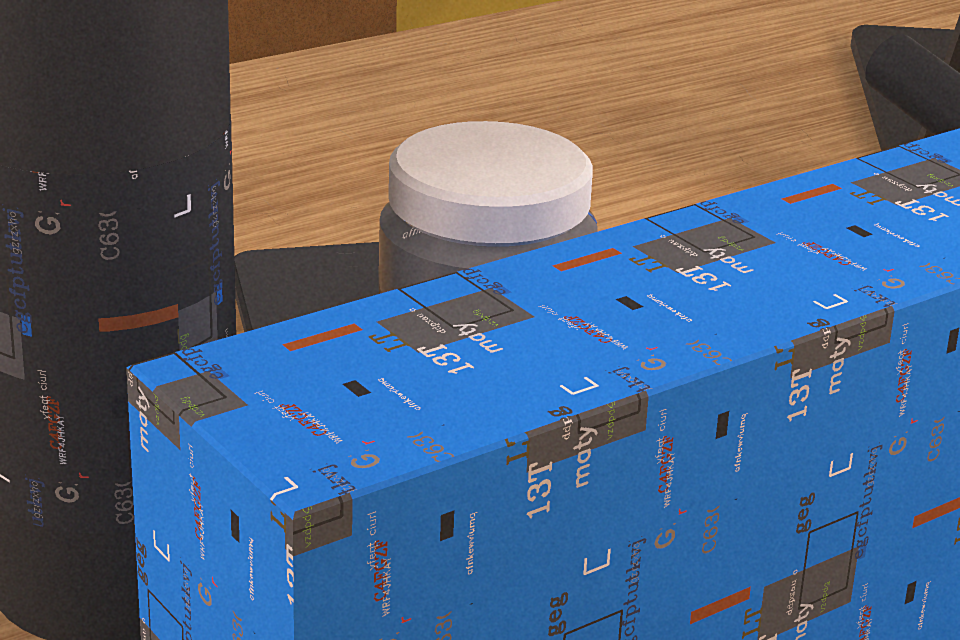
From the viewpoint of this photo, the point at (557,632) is three hundred fifty millimetres away.
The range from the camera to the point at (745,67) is one thousand twenty-four millimetres.
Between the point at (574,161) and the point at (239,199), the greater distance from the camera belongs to the point at (239,199).
